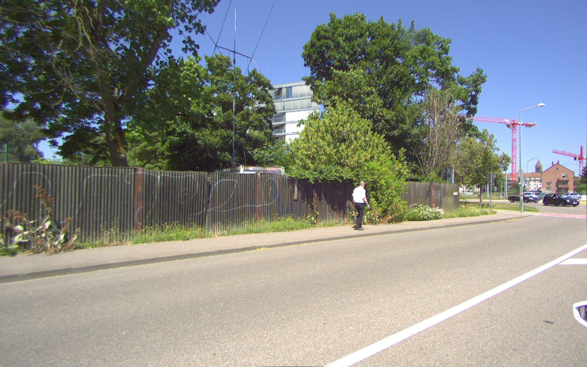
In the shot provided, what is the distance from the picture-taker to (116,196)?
8.43 meters

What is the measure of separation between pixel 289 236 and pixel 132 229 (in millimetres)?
4534

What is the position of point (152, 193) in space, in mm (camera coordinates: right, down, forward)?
(-4253, 223, 8920)

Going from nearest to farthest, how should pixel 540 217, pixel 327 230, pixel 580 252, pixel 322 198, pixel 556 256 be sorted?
pixel 556 256
pixel 580 252
pixel 327 230
pixel 322 198
pixel 540 217

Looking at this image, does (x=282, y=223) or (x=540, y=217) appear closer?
(x=282, y=223)

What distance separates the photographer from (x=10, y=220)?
7.14 m

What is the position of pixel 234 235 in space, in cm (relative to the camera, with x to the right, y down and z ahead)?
(-194, 151, 956)

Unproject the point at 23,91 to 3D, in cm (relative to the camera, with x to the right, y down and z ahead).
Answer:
(-1140, -378, 1263)

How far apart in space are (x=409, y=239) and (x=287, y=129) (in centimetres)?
7225

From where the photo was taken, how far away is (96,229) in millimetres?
8106

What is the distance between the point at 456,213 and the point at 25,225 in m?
20.0

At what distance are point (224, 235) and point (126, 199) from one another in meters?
2.98

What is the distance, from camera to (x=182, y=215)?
31.0 ft

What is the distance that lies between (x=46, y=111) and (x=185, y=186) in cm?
974

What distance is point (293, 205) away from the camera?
39.8 feet

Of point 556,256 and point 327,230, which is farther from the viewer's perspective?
point 327,230

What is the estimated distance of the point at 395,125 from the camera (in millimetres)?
22640

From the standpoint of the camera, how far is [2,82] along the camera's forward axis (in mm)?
12260

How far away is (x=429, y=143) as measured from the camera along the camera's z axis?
789 inches

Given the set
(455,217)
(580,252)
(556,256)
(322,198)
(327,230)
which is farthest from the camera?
(455,217)

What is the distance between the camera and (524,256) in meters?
7.01

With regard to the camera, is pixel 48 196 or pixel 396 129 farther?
pixel 396 129

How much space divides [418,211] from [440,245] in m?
7.35
